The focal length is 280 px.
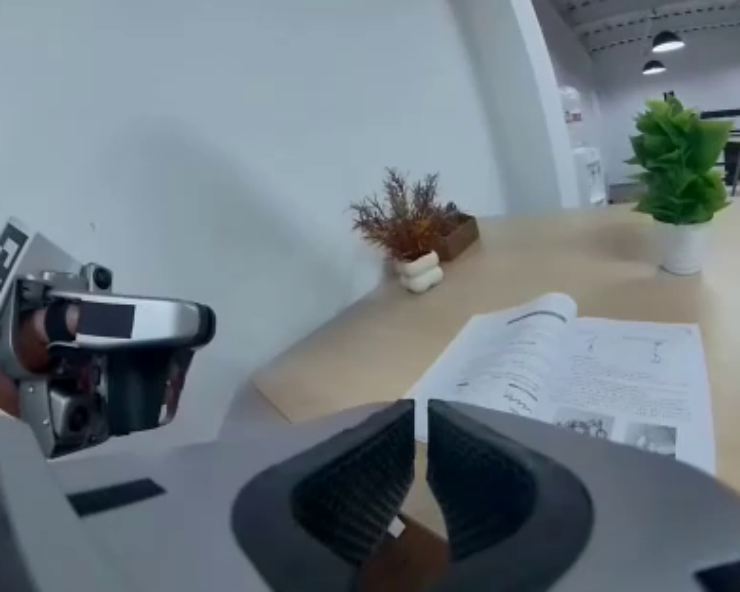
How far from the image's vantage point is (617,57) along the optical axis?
9.200 feet

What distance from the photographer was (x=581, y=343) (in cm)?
30.5

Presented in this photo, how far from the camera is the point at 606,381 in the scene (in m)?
0.24

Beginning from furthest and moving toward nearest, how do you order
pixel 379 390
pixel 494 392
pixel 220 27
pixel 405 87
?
pixel 405 87 → pixel 220 27 → pixel 379 390 → pixel 494 392

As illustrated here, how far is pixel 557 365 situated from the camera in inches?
11.59

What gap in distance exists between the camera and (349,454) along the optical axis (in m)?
0.08

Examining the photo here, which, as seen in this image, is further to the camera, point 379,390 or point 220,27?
point 220,27

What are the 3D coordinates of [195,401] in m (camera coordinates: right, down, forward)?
(-0.358, 0.219, 0.548)

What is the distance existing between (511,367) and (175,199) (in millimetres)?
624

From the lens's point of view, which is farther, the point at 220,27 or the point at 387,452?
the point at 220,27

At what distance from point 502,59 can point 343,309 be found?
55.10 inches

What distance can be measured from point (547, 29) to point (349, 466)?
4.28 meters

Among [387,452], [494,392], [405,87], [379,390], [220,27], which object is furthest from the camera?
[405,87]

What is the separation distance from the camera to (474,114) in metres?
1.09

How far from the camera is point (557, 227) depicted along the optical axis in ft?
2.27

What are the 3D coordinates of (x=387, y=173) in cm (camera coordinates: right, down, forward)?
(4.4, -36.9, 81.1)

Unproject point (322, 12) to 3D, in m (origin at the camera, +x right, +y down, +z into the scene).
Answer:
(-0.172, -0.795, 0.597)

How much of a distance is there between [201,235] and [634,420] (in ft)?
2.33

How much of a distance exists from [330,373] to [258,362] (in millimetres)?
214

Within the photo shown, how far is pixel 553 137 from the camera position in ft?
3.70

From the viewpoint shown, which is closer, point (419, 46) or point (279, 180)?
point (279, 180)

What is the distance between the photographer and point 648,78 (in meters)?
2.67

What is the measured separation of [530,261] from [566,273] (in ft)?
0.36
